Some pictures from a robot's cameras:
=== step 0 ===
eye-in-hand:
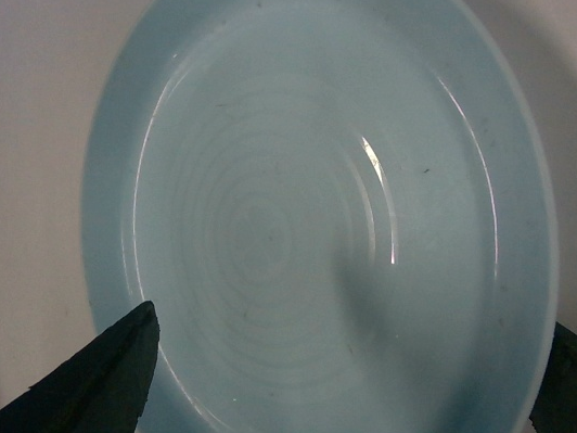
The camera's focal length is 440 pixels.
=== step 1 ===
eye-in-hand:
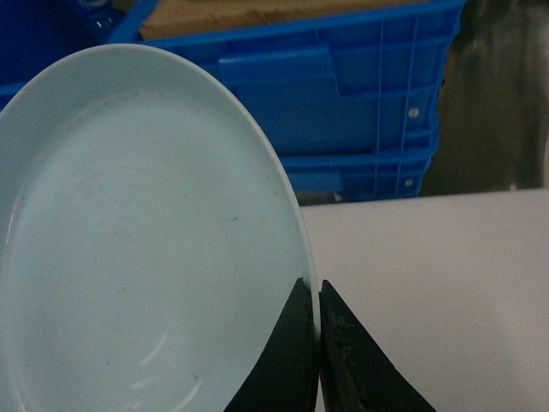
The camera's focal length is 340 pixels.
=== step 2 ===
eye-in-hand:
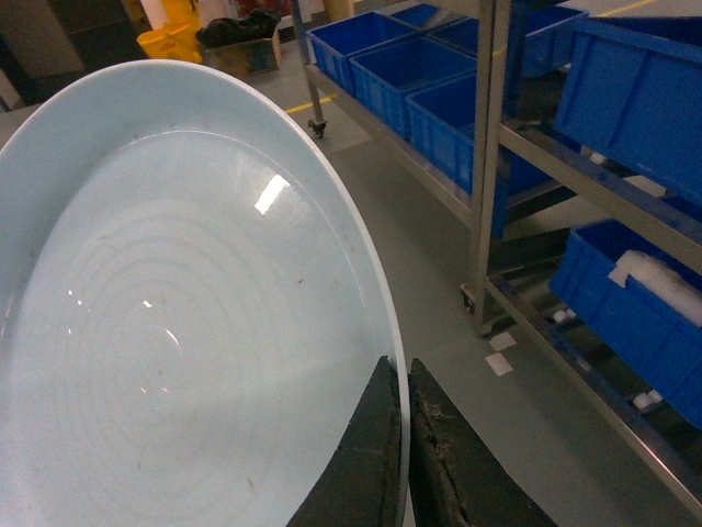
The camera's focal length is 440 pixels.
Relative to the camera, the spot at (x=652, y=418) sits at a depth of 41.3 in.
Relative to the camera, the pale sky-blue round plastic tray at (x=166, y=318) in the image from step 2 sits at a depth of 5.4 in.
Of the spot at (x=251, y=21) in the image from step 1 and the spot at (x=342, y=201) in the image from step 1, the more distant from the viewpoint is the spot at (x=342, y=201) in the image from step 1.
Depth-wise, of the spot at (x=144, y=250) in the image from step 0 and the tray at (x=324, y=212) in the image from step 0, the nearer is the tray at (x=324, y=212) in the image from step 0.
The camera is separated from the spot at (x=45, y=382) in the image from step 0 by 2.9 in.
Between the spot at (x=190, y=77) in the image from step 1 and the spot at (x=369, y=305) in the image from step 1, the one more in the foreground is the spot at (x=190, y=77) in the image from step 1.
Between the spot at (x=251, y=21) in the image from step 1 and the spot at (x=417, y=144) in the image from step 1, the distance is 8.4 in.
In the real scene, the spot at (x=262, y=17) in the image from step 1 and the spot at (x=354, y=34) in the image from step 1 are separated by 3.6 in, point to point.
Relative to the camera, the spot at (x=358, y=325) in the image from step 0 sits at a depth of 4.9 in.
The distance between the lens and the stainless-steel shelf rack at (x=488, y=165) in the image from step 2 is 36.6 in.
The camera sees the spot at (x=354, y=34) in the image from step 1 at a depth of 11.1 in.
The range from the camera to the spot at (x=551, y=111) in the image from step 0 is 3.7 in.
